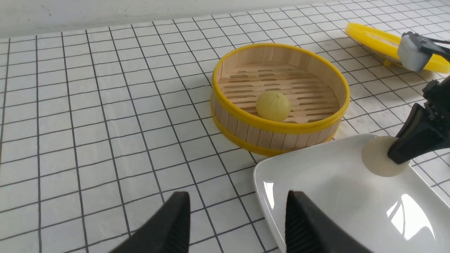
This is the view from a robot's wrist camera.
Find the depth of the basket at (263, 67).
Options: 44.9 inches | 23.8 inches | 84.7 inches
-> 23.8 inches
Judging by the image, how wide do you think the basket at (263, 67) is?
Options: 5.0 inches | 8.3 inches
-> 8.3 inches
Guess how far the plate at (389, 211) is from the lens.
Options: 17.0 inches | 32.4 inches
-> 17.0 inches
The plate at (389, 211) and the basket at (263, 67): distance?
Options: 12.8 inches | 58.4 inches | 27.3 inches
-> 12.8 inches
